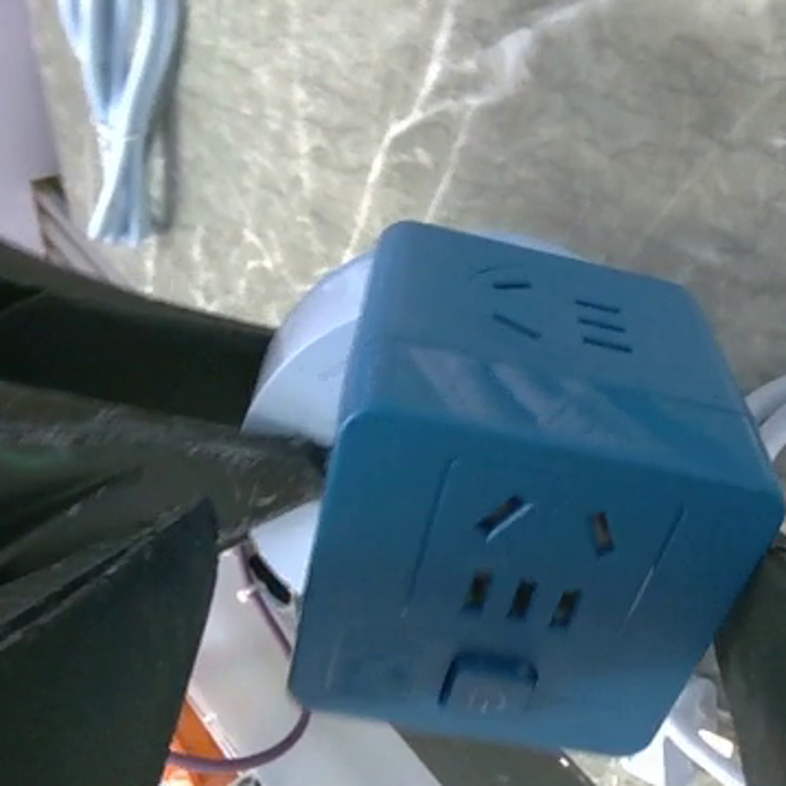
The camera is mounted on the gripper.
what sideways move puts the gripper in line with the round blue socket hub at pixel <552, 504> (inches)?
0.6 in right
